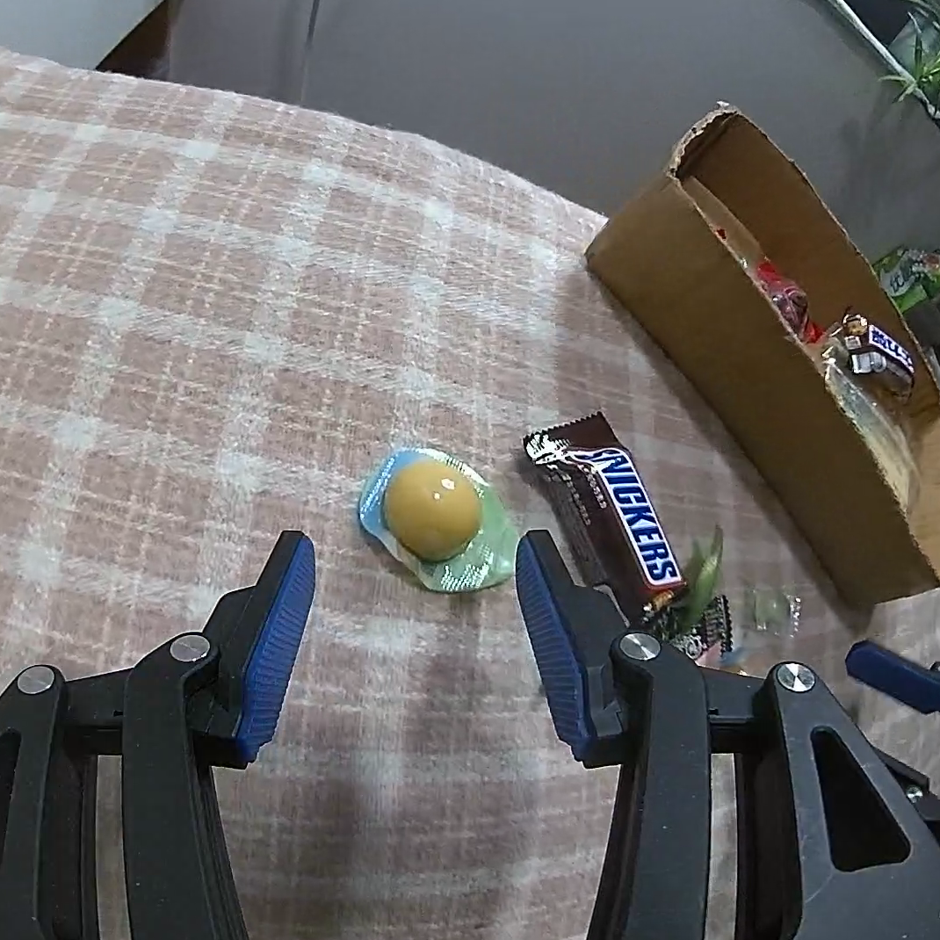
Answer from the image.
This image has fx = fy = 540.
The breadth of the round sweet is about 2.8 centimeters.
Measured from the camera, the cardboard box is 19.2 centimeters away.
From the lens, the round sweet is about 14.3 centimeters away.
